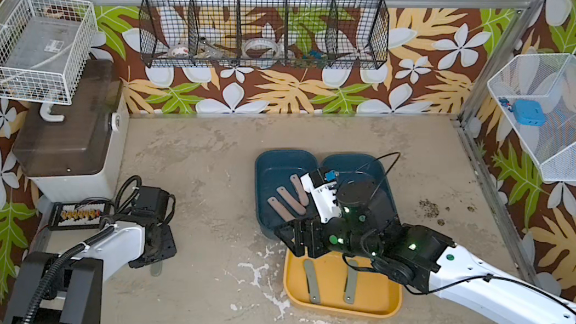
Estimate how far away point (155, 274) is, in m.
0.911
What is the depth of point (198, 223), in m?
1.001
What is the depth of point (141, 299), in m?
0.886
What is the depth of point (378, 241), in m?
0.580
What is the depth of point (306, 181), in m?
0.702
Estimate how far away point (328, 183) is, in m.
0.679
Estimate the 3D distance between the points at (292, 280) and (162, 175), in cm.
44.9
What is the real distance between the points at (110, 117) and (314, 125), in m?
0.583
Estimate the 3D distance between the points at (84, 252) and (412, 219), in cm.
78.8
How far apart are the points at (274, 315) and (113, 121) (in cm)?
59.8
